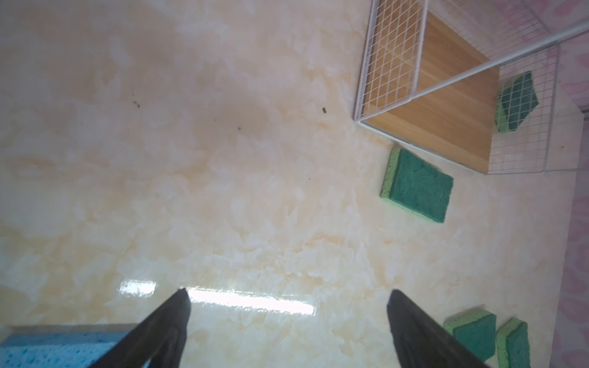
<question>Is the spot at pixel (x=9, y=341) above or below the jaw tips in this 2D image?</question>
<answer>Below.</answer>
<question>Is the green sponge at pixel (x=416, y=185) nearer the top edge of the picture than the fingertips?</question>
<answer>Yes.</answer>
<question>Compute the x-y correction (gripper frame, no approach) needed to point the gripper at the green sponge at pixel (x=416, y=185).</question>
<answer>Right by 18.0 centimeters, down by 4.6 centimeters.</answer>
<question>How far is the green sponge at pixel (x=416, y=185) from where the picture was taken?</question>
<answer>28.9 centimeters.</answer>
